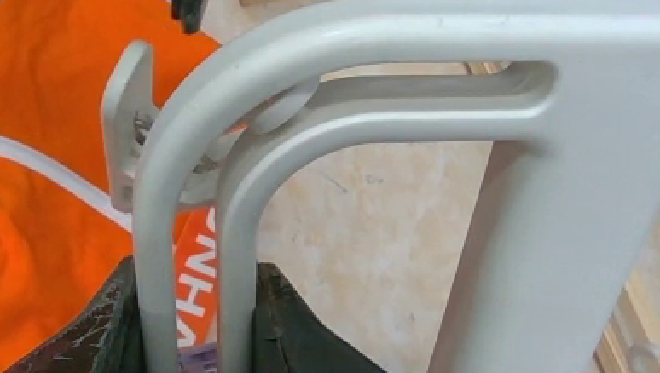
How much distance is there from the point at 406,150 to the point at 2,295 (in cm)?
24.0

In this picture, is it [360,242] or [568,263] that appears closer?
[568,263]

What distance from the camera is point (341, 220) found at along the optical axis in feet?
1.338

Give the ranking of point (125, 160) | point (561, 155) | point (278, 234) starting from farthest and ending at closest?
point (278, 234), point (125, 160), point (561, 155)

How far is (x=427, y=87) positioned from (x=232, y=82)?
28 millimetres

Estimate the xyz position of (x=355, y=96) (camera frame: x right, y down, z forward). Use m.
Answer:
(0.003, -0.012, 0.101)

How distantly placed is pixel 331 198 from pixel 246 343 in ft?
0.955

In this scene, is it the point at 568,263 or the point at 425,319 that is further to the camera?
the point at 425,319

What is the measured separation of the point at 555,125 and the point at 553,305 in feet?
0.114

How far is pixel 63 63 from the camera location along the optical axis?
352mm

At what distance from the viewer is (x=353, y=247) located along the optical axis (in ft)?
1.334

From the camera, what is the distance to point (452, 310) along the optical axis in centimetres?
13.2

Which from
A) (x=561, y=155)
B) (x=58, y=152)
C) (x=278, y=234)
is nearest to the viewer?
(x=561, y=155)

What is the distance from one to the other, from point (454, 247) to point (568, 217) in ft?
1.057

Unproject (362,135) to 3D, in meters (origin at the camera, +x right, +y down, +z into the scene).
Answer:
(0.004, -0.007, 0.102)

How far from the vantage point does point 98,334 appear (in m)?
0.099

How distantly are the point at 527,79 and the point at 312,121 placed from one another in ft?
0.098

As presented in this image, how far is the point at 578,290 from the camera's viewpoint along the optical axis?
0.124 metres

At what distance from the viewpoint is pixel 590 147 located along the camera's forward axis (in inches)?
4.27

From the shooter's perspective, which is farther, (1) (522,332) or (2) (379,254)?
(2) (379,254)

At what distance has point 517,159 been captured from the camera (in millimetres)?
109

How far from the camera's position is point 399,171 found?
43.3 cm

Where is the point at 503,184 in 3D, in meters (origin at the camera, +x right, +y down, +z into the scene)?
(0.025, 0.000, 0.113)
